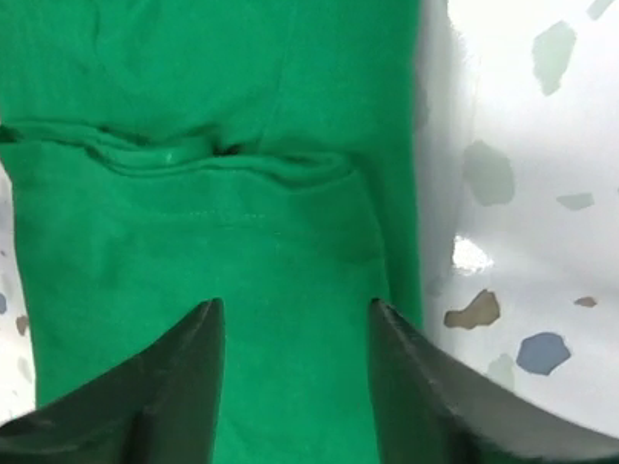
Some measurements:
estimated depth of the spot at (29, 277) ... 0.29 m
estimated depth of the spot at (328, 118) ... 0.18 m
estimated depth of the spot at (58, 133) ... 0.26 m
estimated depth of the spot at (325, 160) ... 0.18 m
estimated depth of the spot at (271, 20) ... 0.18 m
estimated depth of the spot at (265, 346) ... 0.22 m
the spot at (17, 5) depth from viewpoint ... 0.25 m
3D distance between the spot at (325, 160) and the spot at (265, 346) ... 0.08 m
